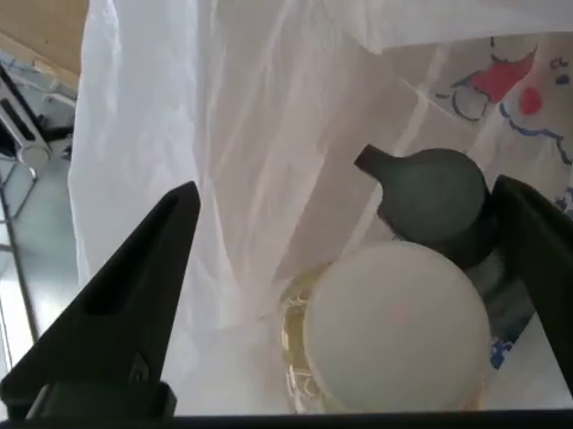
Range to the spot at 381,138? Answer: 0.272 m
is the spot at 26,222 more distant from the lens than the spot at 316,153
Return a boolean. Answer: true
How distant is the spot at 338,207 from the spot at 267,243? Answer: 0.056 m
